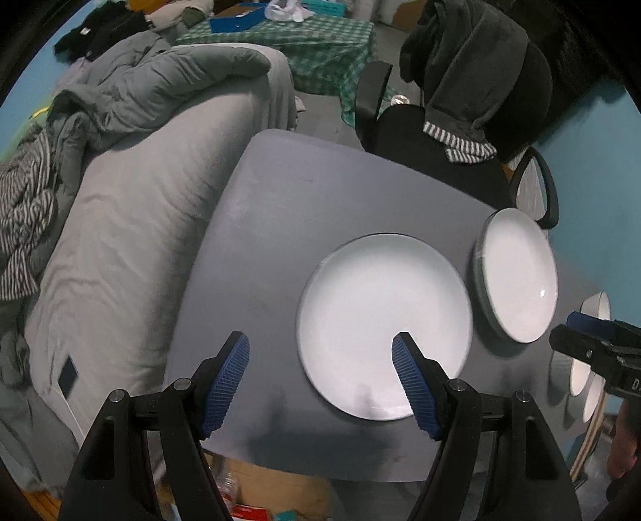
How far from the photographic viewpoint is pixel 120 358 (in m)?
0.397

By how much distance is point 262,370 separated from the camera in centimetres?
20.3

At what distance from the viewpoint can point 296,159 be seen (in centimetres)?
24.9

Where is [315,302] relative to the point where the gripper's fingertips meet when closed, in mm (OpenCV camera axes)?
(-3, -9, 68)

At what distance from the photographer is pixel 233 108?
0.550m

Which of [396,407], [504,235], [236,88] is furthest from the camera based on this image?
[236,88]

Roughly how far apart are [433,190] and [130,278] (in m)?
0.590

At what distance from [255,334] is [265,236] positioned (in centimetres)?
9.1

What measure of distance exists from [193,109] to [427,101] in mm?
666

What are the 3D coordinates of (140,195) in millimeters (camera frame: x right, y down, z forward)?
(-435, -179, 459)

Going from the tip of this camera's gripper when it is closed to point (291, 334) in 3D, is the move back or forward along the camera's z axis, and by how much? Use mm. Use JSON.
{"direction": "forward", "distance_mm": 82}

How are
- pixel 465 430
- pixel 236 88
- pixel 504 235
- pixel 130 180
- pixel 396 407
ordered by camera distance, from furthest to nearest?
pixel 236 88, pixel 130 180, pixel 504 235, pixel 396 407, pixel 465 430

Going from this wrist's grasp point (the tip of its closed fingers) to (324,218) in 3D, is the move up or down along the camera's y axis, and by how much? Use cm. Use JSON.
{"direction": "up", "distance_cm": 8.6}

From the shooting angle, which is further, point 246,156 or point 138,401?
point 246,156

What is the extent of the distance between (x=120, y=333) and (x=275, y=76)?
35.04 inches

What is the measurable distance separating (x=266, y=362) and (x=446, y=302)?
18.0cm

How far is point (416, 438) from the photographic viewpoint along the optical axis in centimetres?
20.2

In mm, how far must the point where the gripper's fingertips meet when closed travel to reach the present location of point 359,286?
96

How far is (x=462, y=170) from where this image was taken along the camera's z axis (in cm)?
54.0

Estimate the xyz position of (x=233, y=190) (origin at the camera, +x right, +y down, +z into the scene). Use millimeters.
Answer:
(-88, -82, 233)

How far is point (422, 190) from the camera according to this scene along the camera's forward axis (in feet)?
0.854

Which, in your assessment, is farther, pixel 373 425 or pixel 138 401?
pixel 373 425

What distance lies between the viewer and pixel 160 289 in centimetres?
46.0

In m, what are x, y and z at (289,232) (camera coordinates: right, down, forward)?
(-0.029, -0.036, 0.231)

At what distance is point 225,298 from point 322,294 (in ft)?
0.291

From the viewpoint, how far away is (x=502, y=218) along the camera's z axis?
9.05 inches
